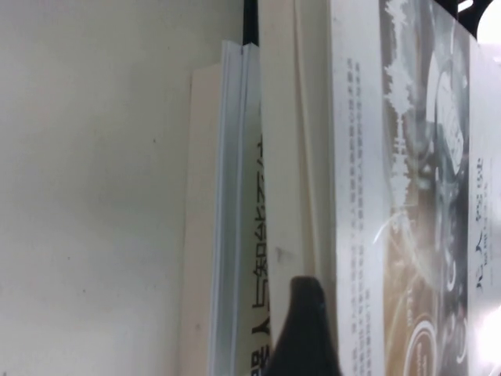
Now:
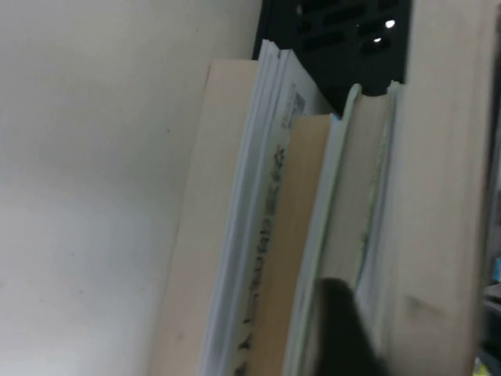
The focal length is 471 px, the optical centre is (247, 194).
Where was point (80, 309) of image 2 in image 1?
[89, 307]
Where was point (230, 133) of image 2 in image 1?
[210, 133]
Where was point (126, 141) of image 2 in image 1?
[109, 157]
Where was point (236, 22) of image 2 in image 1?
[213, 32]
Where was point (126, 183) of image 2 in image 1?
[117, 194]
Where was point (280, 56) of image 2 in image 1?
[243, 52]
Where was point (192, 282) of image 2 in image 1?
[199, 275]
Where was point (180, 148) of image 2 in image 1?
[171, 156]
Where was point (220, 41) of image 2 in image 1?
[197, 53]
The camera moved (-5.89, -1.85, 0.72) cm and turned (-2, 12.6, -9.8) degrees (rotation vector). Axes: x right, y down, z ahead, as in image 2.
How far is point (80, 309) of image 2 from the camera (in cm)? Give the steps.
Match in image 1: (89, 307)
Lens distortion: small
Corrected for the turn = (89, 307) rotated by (2, -12.6, 9.8) degrees = (-54, 260)
Shift in x = -54 − 80 = -134 px
Pixels from centre = -54 − 247 = -301 px
Depth = (focal length × move right − pixels from centre × move ahead) / shift = (471 × (-5.89) − (-301) × 0.72) / (-134) = (-2774.19 − (-216.72)) / (-134) = -2557.47 / (-134) = 19.1 cm
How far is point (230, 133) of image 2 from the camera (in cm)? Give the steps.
Match in image 1: (210, 133)
Lens distortion: small
Corrected for the turn = (210, 133) rotated by (2, -12.6, 9.8) degrees = (115, 99)
Shift in x = 115 − 230 = -115 px
Pixels from centre = 115 − 247 = -132 px
Depth = (focal length × move right − pixels from centre × move ahead) / shift = (471 × (-5.89) − (-132) × 0.72) / (-115) = (-2774.19 − (-95.04)) / (-115) = -2679.15 / (-115) = 23.3 cm
